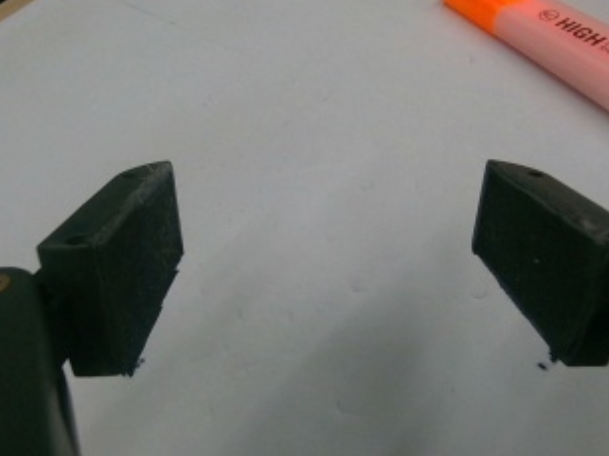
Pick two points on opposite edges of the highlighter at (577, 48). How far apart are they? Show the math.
Real size ≈ 2.4 cm
Endpoints: (562, 79), (593, 18)
Size in the image = √((593 − 562)² + (79 − 18)²) = 68 px
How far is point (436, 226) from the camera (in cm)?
14.1
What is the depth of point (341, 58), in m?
0.201
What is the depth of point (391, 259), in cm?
13.8
